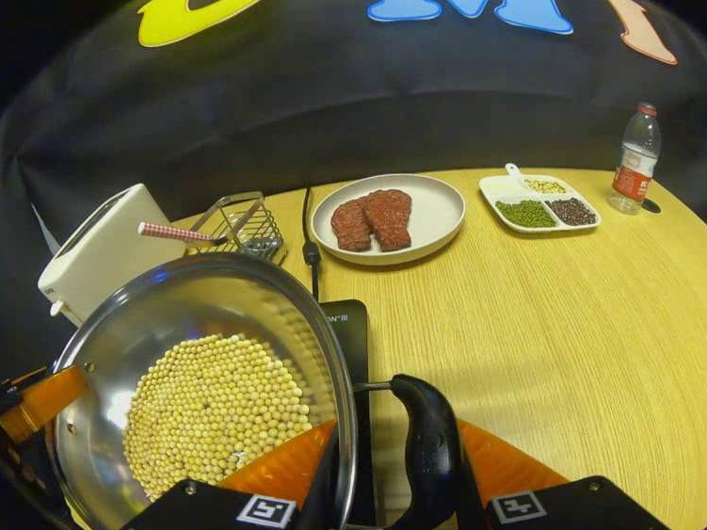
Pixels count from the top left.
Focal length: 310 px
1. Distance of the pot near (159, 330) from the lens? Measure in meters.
0.226 m
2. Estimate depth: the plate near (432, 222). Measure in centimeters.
39.4 cm
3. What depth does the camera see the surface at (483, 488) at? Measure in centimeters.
6.2 cm
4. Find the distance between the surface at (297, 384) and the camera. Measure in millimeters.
185 mm
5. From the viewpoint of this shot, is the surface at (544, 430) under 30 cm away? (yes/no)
Yes
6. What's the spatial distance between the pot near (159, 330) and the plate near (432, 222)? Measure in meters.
0.352 m
